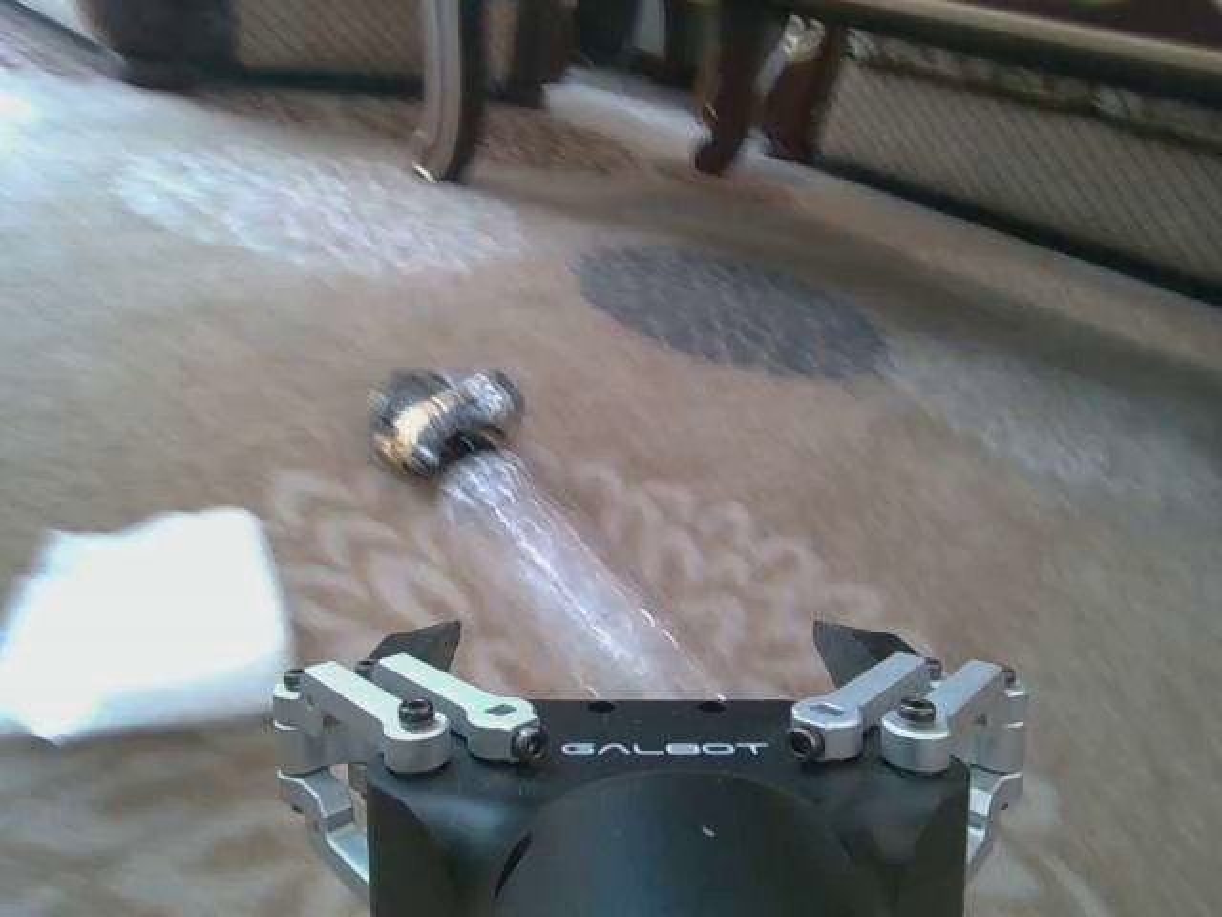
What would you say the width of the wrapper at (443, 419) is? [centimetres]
9.4 centimetres
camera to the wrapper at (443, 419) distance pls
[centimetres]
45.8 centimetres
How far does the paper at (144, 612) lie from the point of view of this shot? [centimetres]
32.2 centimetres
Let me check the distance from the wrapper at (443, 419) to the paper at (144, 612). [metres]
0.193 metres
